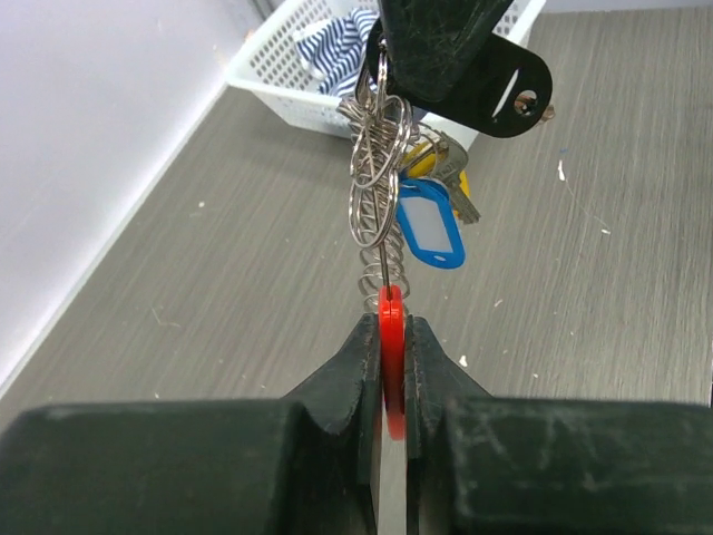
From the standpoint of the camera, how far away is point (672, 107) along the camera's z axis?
48.7cm

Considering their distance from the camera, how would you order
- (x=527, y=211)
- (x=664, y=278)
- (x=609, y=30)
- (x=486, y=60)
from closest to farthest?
(x=486, y=60) → (x=664, y=278) → (x=527, y=211) → (x=609, y=30)

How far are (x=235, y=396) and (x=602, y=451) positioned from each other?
500 mm

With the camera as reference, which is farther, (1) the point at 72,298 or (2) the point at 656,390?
(1) the point at 72,298

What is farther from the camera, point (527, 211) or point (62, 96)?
point (62, 96)

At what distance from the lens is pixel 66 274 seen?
0.669 metres

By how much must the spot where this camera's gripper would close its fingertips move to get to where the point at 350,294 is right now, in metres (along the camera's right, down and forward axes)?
(-0.016, 0.009, 0.352)

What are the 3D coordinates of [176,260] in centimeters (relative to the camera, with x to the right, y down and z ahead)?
(-22.2, -0.9, 62.2)

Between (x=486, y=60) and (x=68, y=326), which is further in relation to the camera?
(x=68, y=326)

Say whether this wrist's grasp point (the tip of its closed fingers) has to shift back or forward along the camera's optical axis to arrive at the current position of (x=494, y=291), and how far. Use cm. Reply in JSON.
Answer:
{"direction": "forward", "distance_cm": 29.7}

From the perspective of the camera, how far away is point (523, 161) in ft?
1.698

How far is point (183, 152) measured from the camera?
745 millimetres

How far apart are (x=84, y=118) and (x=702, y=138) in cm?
73.8

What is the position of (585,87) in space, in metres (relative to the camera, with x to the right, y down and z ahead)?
(0.271, -0.213, 0.545)

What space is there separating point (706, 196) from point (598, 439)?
0.505 metres

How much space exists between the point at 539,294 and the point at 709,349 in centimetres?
13.9

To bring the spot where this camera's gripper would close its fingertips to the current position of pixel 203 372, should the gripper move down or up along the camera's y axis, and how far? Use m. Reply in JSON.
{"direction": "down", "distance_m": 0.090}

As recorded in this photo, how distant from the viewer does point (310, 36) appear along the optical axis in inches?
26.59

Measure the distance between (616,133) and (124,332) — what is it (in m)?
0.599

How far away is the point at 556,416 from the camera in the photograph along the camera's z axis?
3.3 cm

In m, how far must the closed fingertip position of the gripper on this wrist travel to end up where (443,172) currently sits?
0.053

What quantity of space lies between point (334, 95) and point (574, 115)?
284mm

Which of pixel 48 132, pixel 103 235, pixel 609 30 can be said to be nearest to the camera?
pixel 609 30

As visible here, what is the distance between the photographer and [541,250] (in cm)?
45.1

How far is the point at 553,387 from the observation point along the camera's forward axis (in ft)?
1.252

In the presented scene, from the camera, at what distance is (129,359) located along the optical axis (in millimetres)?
559

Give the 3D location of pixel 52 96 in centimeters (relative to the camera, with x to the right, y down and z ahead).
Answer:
(-37.2, -21.1, 62.5)
